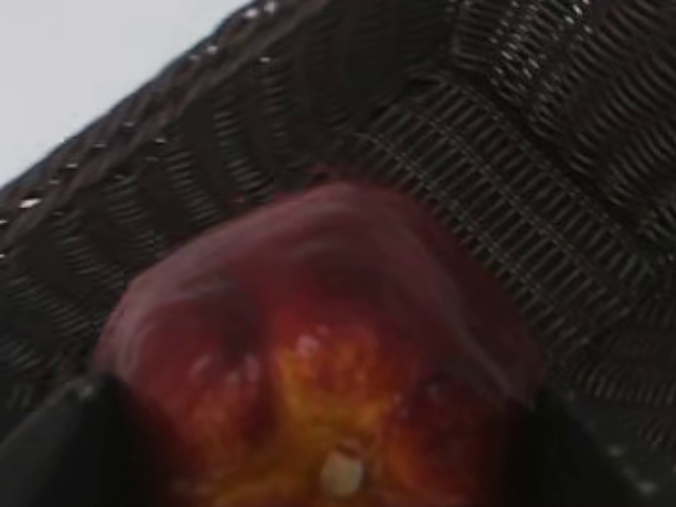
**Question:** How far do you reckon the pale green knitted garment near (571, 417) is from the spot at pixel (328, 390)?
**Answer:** Not in frame.

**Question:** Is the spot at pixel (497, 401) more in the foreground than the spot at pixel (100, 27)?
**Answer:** Yes.

